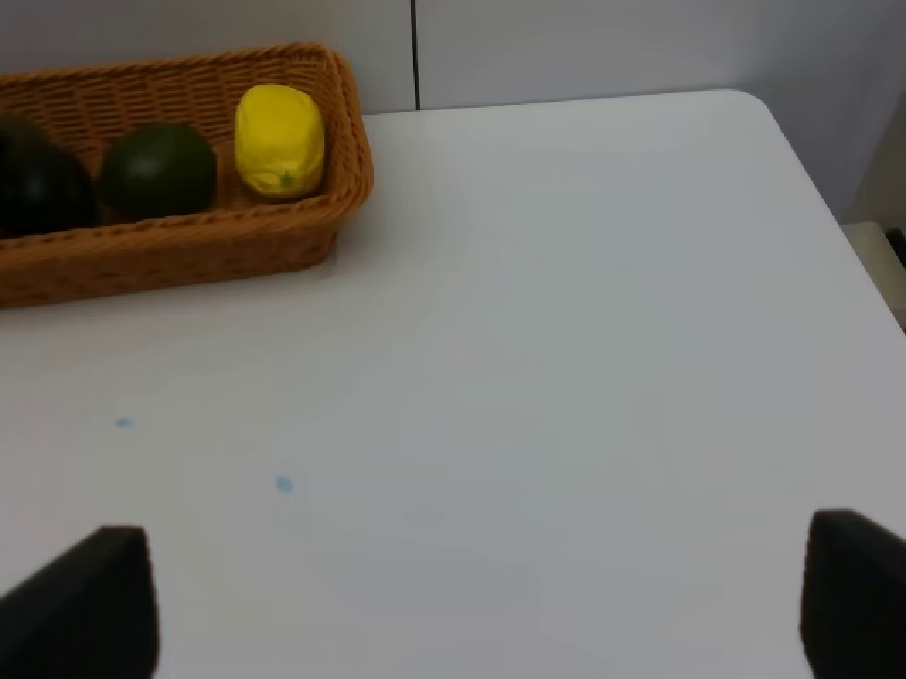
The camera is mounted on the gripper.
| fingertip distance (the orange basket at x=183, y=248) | 16.7 in |
